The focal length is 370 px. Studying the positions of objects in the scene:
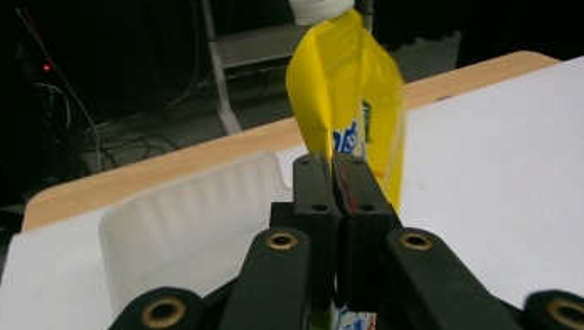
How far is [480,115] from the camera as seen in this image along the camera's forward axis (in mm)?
447

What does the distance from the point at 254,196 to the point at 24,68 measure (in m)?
1.629

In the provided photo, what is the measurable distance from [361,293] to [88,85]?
180.0 centimetres

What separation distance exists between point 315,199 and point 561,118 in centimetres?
47.4

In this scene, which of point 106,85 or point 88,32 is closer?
point 88,32

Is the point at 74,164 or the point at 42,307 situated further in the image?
the point at 74,164

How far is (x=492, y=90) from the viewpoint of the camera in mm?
493

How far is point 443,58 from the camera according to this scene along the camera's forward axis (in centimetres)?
208.5

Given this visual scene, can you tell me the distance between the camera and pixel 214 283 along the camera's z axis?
264 mm

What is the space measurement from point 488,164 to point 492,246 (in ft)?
0.367

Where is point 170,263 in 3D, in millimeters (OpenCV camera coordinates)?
(-89, 73, 269)

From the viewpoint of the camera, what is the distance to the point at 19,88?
1201 mm

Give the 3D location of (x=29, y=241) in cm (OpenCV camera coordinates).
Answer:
(-24.1, 7.1, 33.3)

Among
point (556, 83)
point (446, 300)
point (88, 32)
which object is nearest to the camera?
point (446, 300)

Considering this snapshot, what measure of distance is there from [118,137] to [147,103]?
0.802 feet

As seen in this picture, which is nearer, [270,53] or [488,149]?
[488,149]

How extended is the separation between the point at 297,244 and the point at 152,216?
0.203 m

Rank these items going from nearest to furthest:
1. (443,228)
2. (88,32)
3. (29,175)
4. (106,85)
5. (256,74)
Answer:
1. (443,228)
2. (29,175)
3. (88,32)
4. (106,85)
5. (256,74)

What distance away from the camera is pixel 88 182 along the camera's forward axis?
425 millimetres

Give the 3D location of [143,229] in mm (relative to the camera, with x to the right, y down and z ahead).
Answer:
(-100, 44, 246)

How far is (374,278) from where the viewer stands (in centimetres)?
8.0

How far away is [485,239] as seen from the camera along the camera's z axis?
30.3 cm

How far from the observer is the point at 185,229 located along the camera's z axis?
0.868 feet
